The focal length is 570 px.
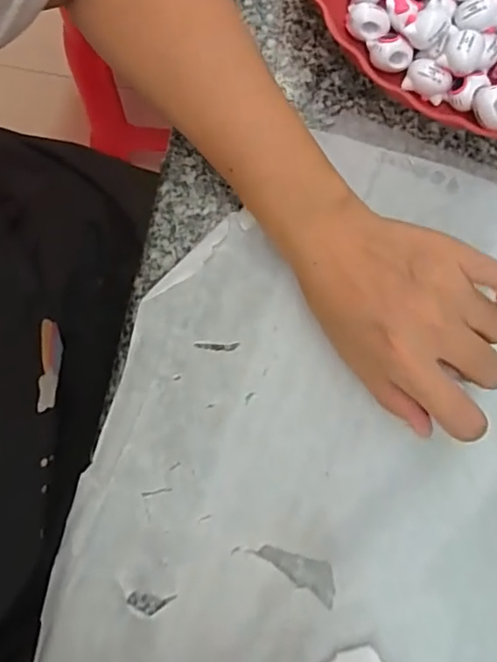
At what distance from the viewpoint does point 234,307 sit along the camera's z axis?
0.315 m

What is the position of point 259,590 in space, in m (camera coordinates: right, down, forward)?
(0.006, 0.112, 0.317)

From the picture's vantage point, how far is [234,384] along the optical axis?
31.7 centimetres

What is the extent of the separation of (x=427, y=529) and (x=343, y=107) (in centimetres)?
22.5

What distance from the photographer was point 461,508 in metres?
0.318

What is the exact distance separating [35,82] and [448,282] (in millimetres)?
1099

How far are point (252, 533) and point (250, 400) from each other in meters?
0.060

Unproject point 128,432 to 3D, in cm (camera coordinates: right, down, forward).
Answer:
(-6.1, 4.4, 31.8)

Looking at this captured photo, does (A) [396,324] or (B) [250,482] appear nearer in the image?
(A) [396,324]

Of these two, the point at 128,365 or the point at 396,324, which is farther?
the point at 128,365

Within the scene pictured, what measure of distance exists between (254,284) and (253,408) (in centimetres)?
6.2

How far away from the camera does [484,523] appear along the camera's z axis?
12.54 inches

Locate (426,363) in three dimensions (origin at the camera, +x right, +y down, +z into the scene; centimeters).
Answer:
(7.7, 0.9, 25.8)

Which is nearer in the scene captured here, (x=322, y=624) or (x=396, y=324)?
(x=396, y=324)

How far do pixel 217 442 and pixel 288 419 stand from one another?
3.8cm

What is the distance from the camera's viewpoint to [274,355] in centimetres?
31.6

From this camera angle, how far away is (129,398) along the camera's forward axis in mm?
318

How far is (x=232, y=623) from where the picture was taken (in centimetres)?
31.7

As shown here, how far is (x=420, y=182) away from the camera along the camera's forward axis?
314 millimetres

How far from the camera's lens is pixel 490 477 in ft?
1.041

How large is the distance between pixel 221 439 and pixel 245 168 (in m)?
0.138
